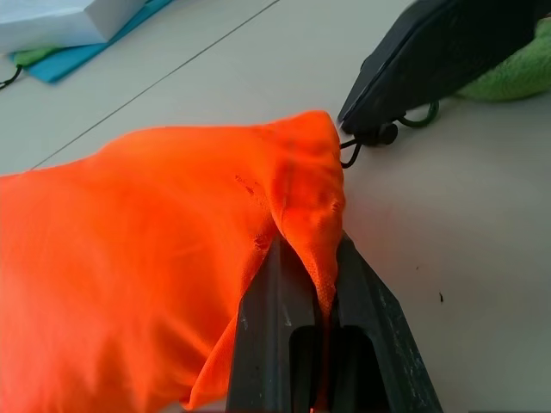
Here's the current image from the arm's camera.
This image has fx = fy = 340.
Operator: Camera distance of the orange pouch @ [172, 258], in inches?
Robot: 4.2in.
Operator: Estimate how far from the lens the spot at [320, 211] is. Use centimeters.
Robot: 8.2cm.
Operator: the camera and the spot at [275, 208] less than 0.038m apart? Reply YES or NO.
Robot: NO.
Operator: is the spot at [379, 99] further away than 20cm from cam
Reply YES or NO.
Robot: NO.
